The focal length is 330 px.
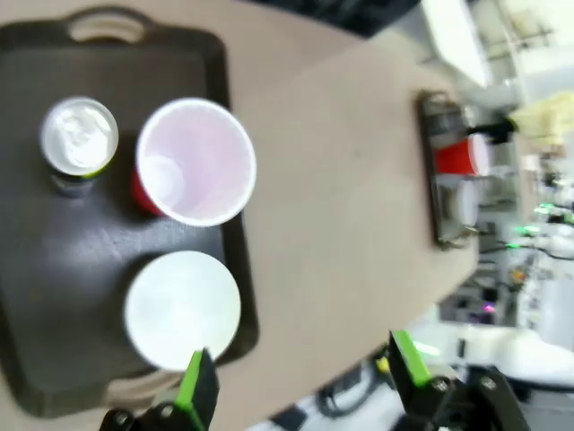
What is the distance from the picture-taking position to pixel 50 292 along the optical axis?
251mm

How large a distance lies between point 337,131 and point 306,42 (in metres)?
0.16

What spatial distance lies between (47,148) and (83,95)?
0.15m

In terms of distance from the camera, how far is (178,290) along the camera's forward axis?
1.013 feet

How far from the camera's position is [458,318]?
7.181ft

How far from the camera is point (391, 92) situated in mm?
630

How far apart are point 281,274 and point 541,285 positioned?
2.85 metres

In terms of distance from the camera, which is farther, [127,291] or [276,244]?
[276,244]

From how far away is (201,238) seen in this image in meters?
0.36

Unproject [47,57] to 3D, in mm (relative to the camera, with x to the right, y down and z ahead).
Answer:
(-238, -169, 240)

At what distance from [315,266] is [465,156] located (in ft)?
1.56

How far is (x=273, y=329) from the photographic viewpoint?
0.43m

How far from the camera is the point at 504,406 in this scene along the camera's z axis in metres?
0.07

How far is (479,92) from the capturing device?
3702 millimetres

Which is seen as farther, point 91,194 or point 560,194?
point 560,194

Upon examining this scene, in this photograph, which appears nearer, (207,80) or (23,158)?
(23,158)

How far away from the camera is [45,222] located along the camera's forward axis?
250 mm

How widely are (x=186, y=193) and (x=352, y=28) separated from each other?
19.13 inches

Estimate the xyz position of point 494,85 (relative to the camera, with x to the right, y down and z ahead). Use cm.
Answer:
(293.9, -187.1, 350.2)

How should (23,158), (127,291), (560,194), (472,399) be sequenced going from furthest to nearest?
(560,194)
(127,291)
(23,158)
(472,399)

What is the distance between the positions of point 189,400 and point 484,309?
2598 mm

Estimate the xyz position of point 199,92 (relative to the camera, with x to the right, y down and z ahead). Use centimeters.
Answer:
(-9.5, -15.3, 35.7)

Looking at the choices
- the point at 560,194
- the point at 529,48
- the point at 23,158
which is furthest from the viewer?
the point at 529,48
